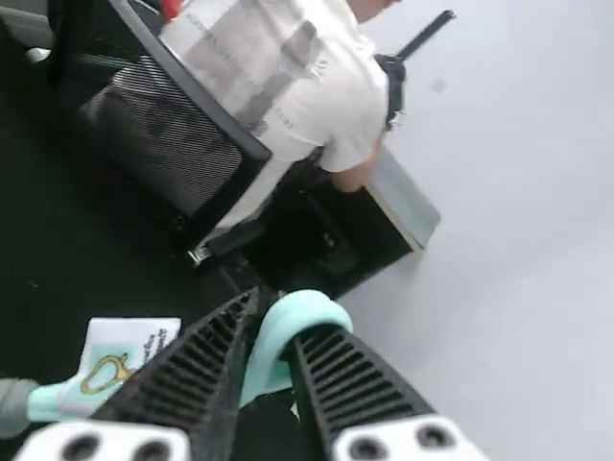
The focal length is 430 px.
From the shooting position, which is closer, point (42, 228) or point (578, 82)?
point (42, 228)

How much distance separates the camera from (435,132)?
1.905m

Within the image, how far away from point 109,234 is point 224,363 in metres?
0.494

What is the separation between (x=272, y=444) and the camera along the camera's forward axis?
52.8 centimetres

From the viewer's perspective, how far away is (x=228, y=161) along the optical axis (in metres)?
0.660

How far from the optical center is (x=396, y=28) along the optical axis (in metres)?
1.908

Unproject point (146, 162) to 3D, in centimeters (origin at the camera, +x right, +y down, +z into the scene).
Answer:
(-24.8, -10.1, 70.1)

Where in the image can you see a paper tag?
(120, 356)

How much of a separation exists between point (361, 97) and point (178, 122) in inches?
11.52

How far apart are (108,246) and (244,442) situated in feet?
0.923

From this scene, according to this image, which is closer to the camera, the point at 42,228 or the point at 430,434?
the point at 430,434

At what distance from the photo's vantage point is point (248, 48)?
683 mm

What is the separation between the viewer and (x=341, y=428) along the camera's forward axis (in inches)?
3.32

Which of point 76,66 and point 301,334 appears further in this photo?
point 76,66

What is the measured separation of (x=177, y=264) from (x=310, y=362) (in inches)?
20.37

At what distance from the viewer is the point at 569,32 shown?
1649 mm

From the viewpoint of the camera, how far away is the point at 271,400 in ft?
1.862

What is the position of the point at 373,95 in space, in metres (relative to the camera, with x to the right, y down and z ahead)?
(0.121, -0.216, 0.724)
